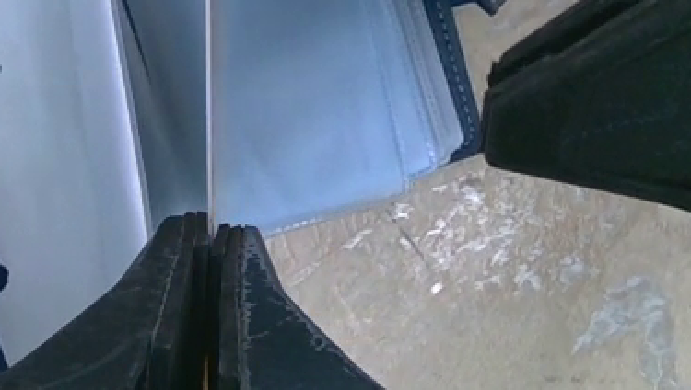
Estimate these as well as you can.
Taking pixel column 107, row 13 as the closer one, how much farther is pixel column 623, row 330? Tell me briefly.
Answer:
It's 88 millimetres farther away.
Range to pixel column 562, row 249? Tell me briefly.
Answer:
Around 244 millimetres.
Would you say pixel column 258, row 368 or pixel column 468, row 203 is farther from the camera? Tell me briefly.
Answer:
That would be pixel column 468, row 203.
Nearer to camera: pixel column 358, row 159, or pixel column 194, row 339? Tell me briefly.
Answer:
pixel column 194, row 339
how far is pixel column 358, row 159 from pixel column 107, row 13 in real life
Tell me briefly.
Answer:
I'd say 69 millimetres.
